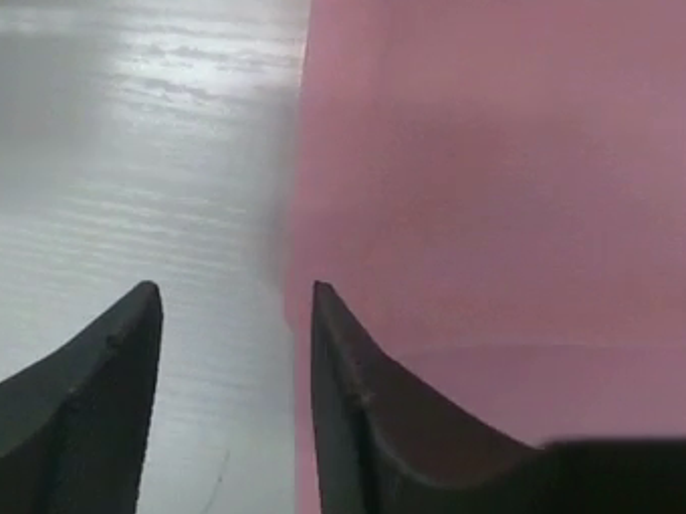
measured depth of pixel (249, 130) (cm): 21
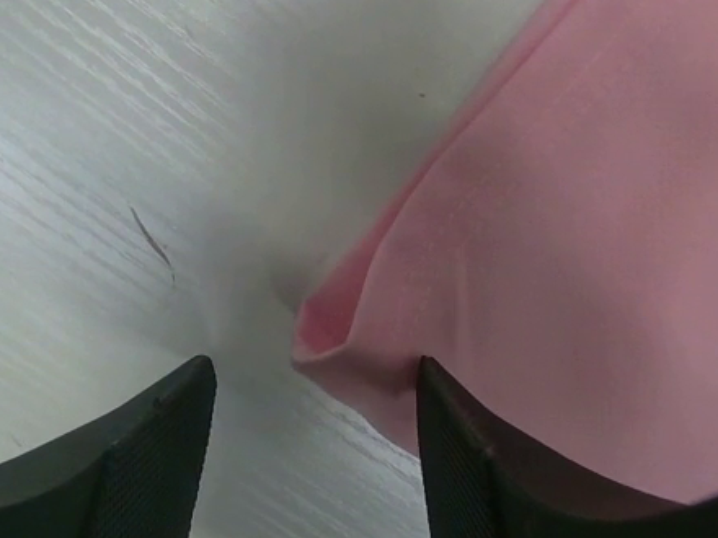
measured depth of pixel (69, 17) (cm): 12
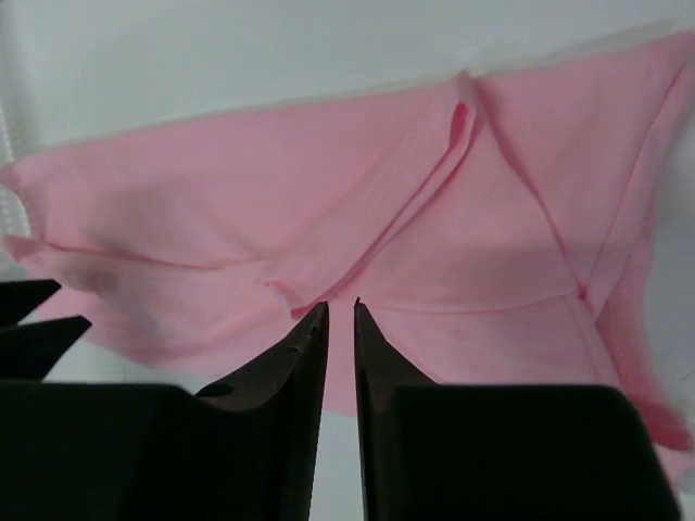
measured depth of pixel (13, 344) (cm): 30
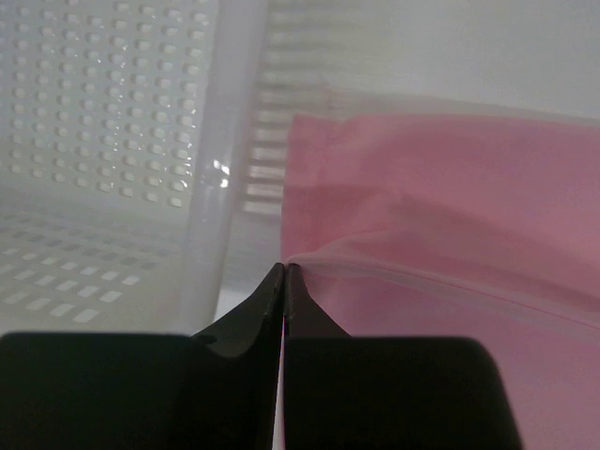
measured depth of pixel (22, 50) (cm): 22
